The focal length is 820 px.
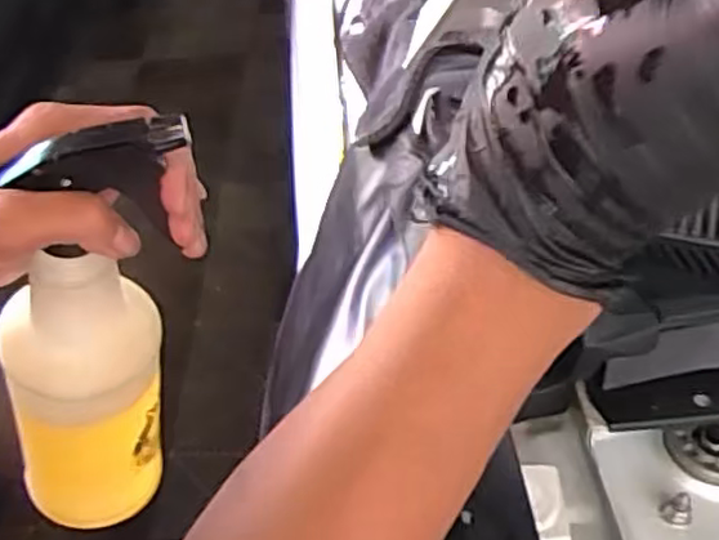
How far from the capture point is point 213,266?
2.612 metres

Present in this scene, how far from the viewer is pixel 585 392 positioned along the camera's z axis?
0.619 metres

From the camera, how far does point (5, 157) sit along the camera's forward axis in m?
0.354

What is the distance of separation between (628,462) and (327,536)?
43.0 cm

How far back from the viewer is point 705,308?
623mm

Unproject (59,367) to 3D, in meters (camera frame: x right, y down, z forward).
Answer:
(-0.153, 0.050, 0.414)

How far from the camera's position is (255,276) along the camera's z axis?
8.144 feet

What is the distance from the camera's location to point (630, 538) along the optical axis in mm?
586

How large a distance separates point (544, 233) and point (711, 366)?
486mm

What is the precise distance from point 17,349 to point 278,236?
7.522ft

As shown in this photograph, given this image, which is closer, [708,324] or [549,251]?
[549,251]

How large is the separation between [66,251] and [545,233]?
244mm

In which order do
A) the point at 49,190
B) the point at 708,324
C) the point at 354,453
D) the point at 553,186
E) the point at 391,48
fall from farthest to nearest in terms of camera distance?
the point at 391,48 → the point at 708,324 → the point at 49,190 → the point at 354,453 → the point at 553,186

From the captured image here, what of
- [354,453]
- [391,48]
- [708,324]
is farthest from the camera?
[391,48]

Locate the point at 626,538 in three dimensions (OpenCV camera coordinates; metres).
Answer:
(0.186, 0.186, 0.585)

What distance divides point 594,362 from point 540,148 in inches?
17.54

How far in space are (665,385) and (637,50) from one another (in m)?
0.501

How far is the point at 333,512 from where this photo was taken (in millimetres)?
261

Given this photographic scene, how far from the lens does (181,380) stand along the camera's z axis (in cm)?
197.5

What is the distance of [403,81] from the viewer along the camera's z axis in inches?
27.48

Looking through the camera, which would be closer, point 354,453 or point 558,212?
point 558,212

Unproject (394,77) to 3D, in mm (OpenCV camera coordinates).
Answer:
(30, -165, 709)

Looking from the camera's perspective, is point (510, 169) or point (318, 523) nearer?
point (510, 169)
